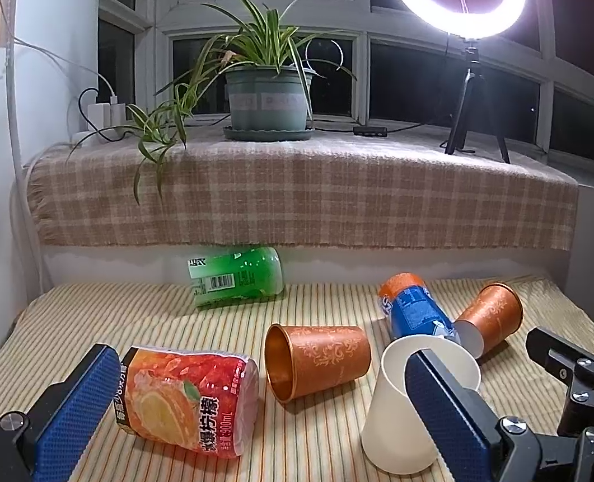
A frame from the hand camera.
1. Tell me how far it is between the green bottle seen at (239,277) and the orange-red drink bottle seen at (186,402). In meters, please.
They're about 0.233 m apart.
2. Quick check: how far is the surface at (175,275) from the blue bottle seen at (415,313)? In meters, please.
Best guess: 0.340 m.
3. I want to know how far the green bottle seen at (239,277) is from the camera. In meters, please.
Looks like 0.432 m.
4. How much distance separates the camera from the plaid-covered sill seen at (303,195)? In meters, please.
About 0.459 m from the camera.
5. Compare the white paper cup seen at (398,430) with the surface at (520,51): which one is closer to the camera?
The closer one is the white paper cup seen at (398,430).
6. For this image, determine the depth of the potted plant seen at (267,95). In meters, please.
0.496 m from the camera.
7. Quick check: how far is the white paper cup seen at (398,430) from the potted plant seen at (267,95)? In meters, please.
It's about 0.471 m.
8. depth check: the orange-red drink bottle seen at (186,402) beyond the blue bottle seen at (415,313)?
No
